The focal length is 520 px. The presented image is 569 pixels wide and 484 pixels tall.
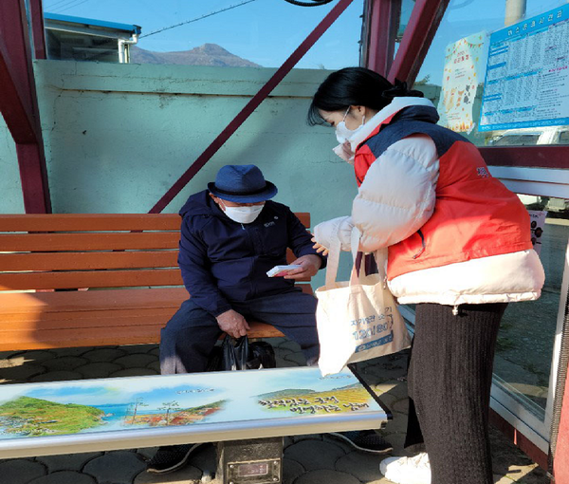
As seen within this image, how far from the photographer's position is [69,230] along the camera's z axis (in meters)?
3.24

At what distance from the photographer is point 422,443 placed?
7.55 ft

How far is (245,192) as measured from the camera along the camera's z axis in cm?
255

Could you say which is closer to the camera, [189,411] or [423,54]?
[189,411]

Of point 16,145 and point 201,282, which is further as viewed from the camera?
point 16,145

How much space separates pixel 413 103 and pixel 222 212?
49.3 inches

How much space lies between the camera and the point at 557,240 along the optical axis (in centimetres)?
217

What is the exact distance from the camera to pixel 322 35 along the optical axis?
4.00 m

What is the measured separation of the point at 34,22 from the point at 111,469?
3.31 m

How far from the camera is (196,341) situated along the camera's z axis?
246 centimetres

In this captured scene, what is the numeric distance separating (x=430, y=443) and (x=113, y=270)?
224 centimetres

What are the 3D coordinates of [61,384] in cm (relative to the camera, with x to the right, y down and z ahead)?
(-88, 56, 206)

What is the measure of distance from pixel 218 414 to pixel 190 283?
919 millimetres

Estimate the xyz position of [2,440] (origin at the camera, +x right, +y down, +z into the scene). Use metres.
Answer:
(-0.88, 0.62, 1.64)

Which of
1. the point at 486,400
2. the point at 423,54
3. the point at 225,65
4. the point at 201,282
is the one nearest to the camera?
the point at 486,400

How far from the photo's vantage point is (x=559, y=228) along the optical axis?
2119 mm

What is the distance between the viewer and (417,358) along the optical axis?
1.76 m

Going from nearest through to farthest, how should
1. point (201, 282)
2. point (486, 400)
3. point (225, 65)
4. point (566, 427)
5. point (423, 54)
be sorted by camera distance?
1. point (486, 400)
2. point (566, 427)
3. point (201, 282)
4. point (423, 54)
5. point (225, 65)

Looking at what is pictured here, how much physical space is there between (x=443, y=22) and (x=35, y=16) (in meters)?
2.99

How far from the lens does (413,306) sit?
11.9ft

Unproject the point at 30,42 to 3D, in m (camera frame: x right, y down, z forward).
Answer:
(-1.89, -1.49, 3.89)

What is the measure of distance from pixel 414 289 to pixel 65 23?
365 centimetres

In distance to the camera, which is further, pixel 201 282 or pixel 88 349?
pixel 88 349
